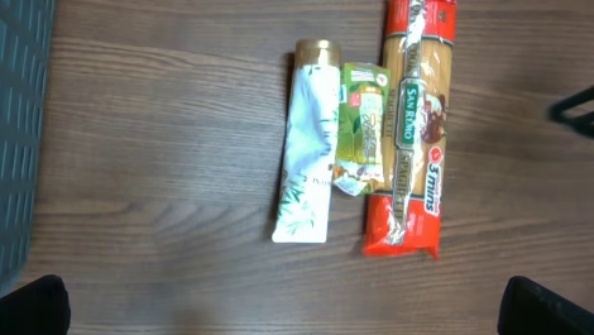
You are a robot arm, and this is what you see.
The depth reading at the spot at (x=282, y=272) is 44.8 centimetres.
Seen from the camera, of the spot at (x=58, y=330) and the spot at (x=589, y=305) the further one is the spot at (x=589, y=305).
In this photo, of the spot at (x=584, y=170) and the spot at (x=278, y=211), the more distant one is the spot at (x=584, y=170).
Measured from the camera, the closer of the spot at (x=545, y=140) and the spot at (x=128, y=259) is the spot at (x=128, y=259).
